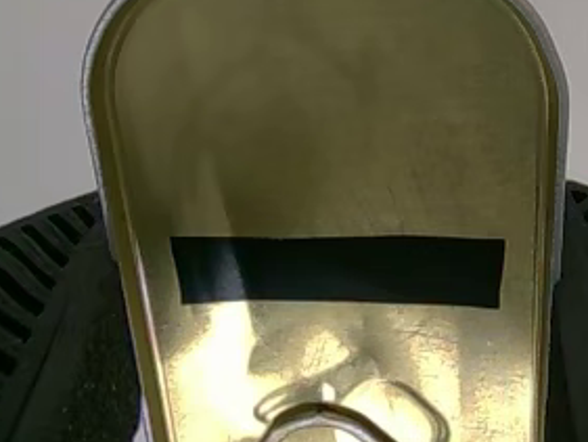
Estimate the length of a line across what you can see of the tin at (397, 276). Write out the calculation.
Actual span ≈ 5.4 cm
Edges: (120, 276), (557, 276)
Span in the image = 557 − 120 = 437 px
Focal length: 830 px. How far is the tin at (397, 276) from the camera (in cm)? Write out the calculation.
Distance = focal length × actual span ÷ span in the image = 830 × 5.4 ÷ 437 = 10.3 cm
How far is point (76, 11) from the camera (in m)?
0.23
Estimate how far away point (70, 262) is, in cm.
9.9
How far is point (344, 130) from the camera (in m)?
0.10
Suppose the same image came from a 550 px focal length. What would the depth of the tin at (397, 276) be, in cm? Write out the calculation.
Distance = focal length × actual span ÷ span in the image = 550 × 5.4 ÷ 437 = 6.8 cm
